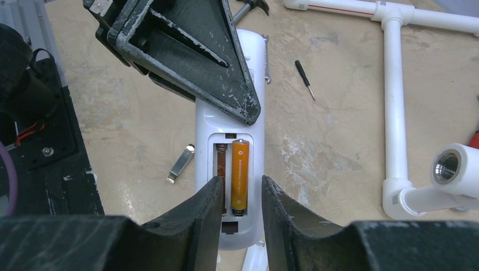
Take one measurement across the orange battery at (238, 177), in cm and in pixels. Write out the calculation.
Actual size ≈ 4.8 cm
Edge pixels: (238, 215), (240, 139)
Size in pixels = √((240 - 238)² + (215 - 139)²) = 76 px
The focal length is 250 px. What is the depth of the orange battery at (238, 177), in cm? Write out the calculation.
Distance from the camera = focal length · actual size / size in pixels = 250 · 4.8 / 76 = 15.8 cm
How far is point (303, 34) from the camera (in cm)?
45.3
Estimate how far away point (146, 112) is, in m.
0.38
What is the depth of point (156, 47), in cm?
13.2
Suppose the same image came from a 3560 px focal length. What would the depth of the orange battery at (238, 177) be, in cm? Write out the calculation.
Distance from the camera = focal length · actual size / size in pixels = 3560 · 4.8 / 76 = 224.8 cm
